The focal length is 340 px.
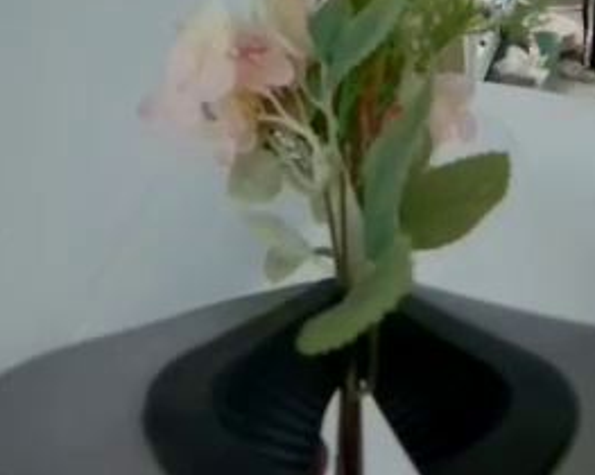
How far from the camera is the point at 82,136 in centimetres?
38.4

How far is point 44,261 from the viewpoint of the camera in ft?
1.378

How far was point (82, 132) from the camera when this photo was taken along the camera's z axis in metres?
0.381

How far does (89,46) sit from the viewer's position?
13.01 inches

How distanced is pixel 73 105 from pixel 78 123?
0.024m

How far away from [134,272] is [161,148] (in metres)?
0.205

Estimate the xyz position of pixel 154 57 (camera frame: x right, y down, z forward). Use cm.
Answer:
(-19.9, -22.8, 39.9)

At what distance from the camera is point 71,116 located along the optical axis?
0.360 m

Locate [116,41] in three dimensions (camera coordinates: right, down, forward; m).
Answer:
(-0.233, -0.224, 0.350)

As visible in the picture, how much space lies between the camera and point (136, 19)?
351 millimetres

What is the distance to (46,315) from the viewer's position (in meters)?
0.452

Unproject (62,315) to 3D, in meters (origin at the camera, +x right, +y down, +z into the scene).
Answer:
(-0.336, 0.131, 0.472)

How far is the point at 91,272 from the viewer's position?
485 millimetres

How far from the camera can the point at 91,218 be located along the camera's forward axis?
0.448 meters

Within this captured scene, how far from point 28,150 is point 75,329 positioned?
280 millimetres
